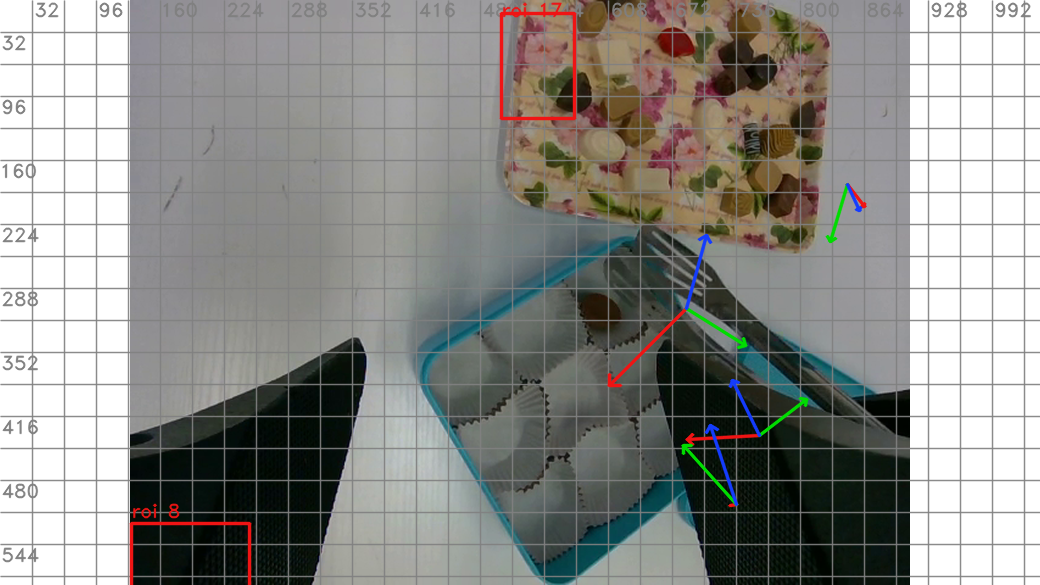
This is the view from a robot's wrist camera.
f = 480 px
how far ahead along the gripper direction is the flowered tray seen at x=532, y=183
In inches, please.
8.5 in
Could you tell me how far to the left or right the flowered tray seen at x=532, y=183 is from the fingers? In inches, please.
right: 0.6 in
